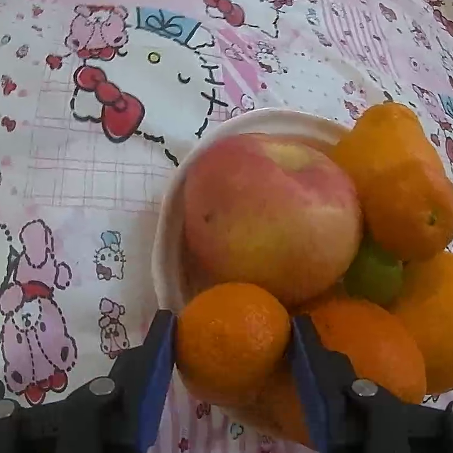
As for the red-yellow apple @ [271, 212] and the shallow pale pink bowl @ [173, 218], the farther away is the shallow pale pink bowl.
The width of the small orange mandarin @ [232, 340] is 0.037 metres.
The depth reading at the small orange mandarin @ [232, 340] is 0.102 metres.
